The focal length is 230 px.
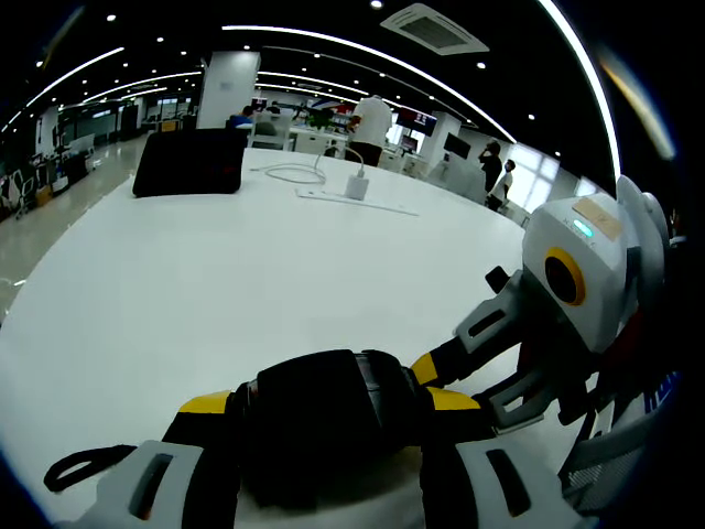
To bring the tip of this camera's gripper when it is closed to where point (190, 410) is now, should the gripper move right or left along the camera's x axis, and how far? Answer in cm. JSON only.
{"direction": "left", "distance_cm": 6.4}

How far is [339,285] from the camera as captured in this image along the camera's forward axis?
9.87 inches

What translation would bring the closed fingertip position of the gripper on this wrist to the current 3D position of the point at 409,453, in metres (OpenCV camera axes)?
(0.044, 0.062, 0.008)

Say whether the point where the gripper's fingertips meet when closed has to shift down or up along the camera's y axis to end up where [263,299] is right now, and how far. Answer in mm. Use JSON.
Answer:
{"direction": "up", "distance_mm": 40}

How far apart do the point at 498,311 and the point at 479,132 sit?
7.429 m

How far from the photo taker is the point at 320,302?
22.3 cm

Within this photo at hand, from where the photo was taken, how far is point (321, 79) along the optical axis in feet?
14.959

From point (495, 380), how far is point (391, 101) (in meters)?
6.781

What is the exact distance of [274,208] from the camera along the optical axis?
1.200ft

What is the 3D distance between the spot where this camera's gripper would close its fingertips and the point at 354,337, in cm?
8.5

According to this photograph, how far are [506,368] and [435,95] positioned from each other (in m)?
6.300

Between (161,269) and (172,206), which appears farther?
(172,206)

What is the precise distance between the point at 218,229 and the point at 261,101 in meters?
6.198

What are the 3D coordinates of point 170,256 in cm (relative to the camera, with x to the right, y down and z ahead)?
(-19.3, -2.6, 21.4)

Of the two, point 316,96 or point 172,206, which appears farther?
point 316,96

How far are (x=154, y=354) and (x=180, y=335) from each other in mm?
28

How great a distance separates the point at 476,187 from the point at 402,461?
1.917m

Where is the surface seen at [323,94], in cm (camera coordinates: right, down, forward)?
(-47.2, -509.9, 497.7)

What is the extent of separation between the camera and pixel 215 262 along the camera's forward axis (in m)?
0.227

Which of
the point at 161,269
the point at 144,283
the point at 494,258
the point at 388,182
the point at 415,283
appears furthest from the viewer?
the point at 388,182

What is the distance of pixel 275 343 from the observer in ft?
0.572

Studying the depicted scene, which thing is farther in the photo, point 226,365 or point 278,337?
point 278,337

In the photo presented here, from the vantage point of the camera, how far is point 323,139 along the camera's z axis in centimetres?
279.8

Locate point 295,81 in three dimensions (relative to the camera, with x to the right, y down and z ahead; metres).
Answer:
(-1.234, -5.478, 4.670)

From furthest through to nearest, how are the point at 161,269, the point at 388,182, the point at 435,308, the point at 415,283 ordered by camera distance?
the point at 388,182 > the point at 415,283 > the point at 435,308 > the point at 161,269

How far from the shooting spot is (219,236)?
267 mm

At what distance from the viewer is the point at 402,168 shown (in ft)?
10.893
